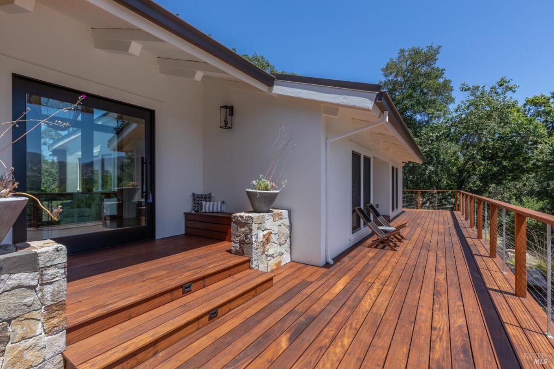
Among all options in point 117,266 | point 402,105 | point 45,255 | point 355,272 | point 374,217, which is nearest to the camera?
point 45,255

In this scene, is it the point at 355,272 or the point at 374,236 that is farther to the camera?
the point at 374,236

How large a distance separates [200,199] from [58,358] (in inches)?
125

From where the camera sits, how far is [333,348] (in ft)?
6.40

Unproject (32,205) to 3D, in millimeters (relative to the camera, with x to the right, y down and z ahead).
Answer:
(-2630, 226, 2916)

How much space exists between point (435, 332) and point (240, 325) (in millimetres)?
1551

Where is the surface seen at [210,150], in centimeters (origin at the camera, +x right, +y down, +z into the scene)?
(-117, -60, 475)

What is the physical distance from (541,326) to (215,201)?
409 cm

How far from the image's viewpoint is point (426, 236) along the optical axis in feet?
20.0

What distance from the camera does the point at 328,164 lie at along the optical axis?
3.90 meters

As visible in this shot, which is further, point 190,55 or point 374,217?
point 374,217

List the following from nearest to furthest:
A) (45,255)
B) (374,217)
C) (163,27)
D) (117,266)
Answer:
(45,255)
(163,27)
(117,266)
(374,217)

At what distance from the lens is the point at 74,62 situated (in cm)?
316

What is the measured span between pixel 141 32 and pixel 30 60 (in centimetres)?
123

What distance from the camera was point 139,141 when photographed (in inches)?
155

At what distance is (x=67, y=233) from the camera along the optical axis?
3174mm

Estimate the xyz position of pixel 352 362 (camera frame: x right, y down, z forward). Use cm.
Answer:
(50, 118, 180)

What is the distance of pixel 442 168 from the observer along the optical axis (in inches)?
594

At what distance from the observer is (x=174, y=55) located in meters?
3.45

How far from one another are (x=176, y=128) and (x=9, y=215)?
3.20 meters

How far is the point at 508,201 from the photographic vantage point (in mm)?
14242

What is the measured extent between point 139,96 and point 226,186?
184 centimetres

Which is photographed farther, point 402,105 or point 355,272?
point 402,105
